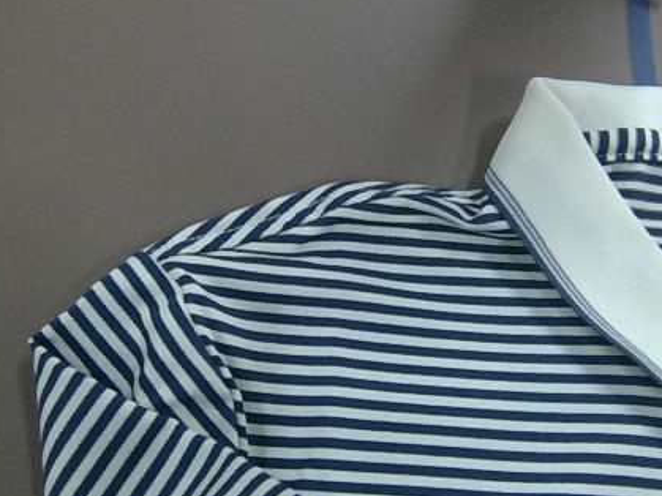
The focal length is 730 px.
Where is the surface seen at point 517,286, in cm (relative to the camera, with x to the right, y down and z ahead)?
(6.2, 1.3, 24.5)

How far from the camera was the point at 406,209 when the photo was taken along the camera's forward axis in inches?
9.71

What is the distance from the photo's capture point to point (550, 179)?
24.7 centimetres

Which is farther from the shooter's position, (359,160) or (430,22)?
(430,22)

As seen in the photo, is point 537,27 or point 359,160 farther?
point 537,27

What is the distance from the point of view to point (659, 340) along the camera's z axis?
0.24 meters

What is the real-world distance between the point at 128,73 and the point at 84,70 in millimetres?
14

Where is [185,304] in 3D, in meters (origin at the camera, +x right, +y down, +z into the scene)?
(-0.043, 0.017, 0.220)

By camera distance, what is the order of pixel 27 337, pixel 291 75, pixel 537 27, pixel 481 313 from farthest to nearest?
1. pixel 537 27
2. pixel 291 75
3. pixel 481 313
4. pixel 27 337

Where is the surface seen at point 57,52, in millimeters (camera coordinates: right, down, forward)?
(-92, -65, 251)

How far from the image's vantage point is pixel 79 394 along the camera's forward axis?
8.24 inches

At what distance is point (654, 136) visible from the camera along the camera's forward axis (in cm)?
26.8

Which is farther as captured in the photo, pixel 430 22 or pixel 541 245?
pixel 430 22

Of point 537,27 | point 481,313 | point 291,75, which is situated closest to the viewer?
point 481,313

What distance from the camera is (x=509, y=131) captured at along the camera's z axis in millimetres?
251

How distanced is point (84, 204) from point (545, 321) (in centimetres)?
15.4

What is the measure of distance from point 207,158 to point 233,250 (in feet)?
0.11

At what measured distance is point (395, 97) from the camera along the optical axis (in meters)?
0.27

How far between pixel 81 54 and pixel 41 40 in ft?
0.05

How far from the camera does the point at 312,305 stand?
0.23 metres

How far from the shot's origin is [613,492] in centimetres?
22.4

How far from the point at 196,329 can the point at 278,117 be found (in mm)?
82

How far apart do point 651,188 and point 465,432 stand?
0.12 m
